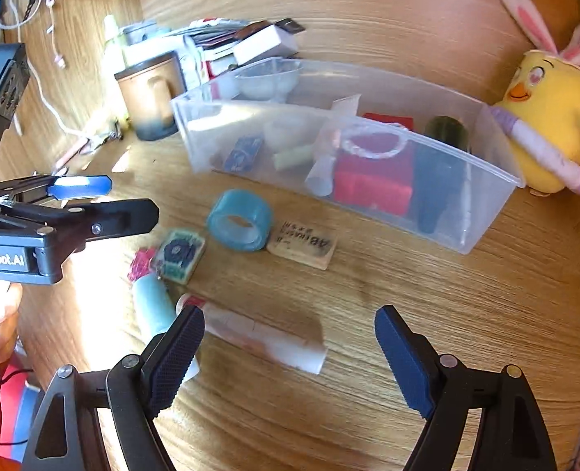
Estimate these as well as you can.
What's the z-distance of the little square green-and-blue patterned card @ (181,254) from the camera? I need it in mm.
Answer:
153 mm from the camera.
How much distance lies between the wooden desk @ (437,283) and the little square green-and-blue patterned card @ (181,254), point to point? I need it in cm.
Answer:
Around 16.6 cm, point to point.
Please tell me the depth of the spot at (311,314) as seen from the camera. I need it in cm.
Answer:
It's 13.6 cm away.
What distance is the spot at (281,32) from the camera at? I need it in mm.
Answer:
It's about 275 mm away.
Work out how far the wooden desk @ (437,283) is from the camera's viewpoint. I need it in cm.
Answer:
Maybe 14.0 cm.
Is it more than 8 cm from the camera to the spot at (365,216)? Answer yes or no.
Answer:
yes
